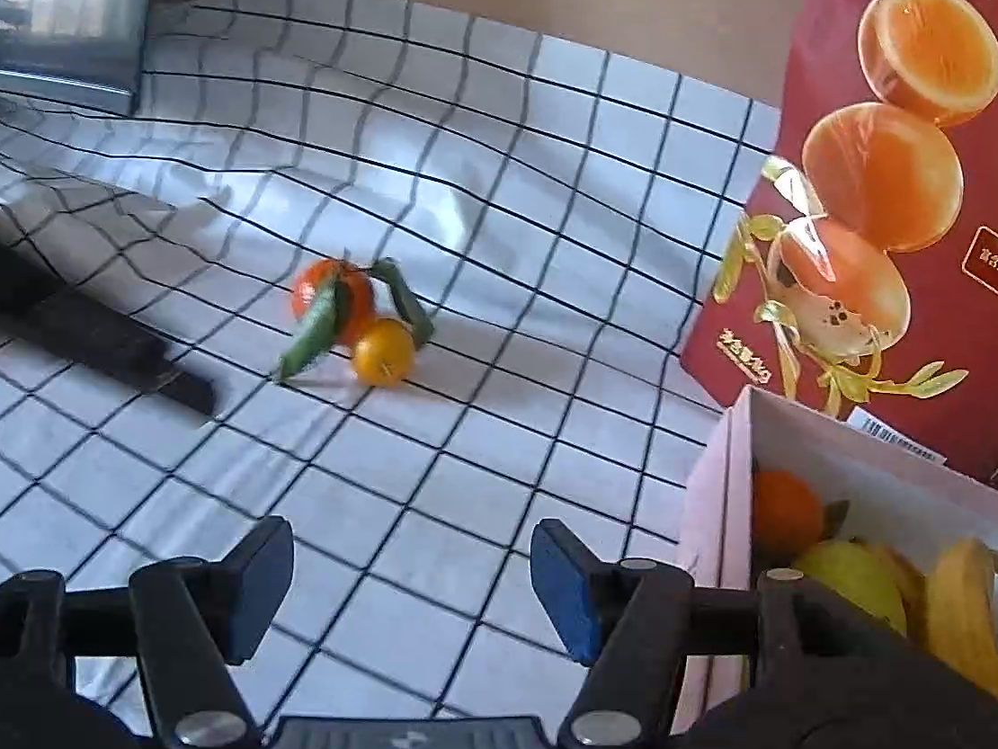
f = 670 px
**If the robot picked up the tangerine, would it need to carry it left or right to reach the checked cloth at pixel (492, 487)?**
Right.

**With the red food package as the goal, is the required motion of the smaller orange fruit at pixel (385, 352) to the left or to the right in the image?**
Right.

**Is the smaller orange fruit at pixel (385, 352) too wide to fit between gripper fingers that open to 10mm? (yes/no)**
Yes.

